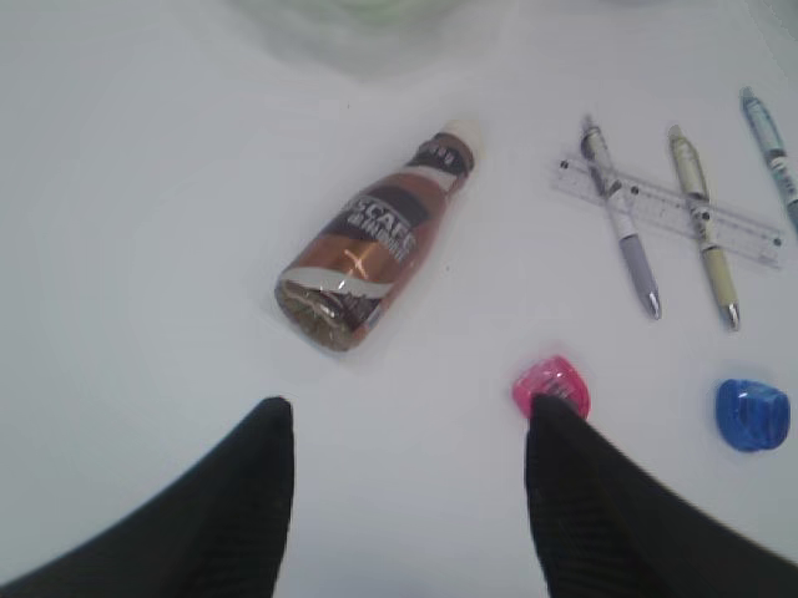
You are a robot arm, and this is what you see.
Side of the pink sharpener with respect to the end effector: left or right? right
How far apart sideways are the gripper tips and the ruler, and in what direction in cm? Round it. right 17 cm
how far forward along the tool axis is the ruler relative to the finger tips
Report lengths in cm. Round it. 30 cm
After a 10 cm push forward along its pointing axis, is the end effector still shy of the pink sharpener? yes
